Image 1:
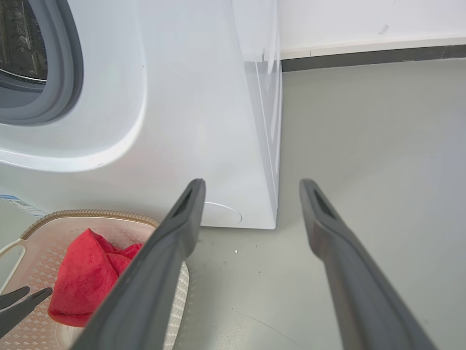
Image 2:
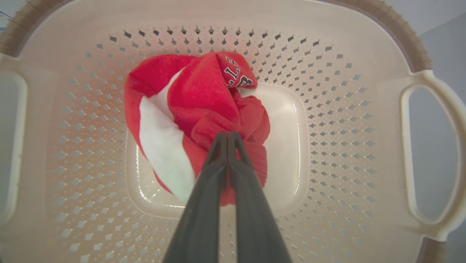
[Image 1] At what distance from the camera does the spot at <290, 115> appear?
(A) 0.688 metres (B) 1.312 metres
A
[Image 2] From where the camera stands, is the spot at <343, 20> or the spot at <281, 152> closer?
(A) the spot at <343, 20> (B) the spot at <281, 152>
A
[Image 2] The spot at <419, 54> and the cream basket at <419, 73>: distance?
0.014 metres
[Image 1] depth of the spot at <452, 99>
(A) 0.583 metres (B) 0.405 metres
A
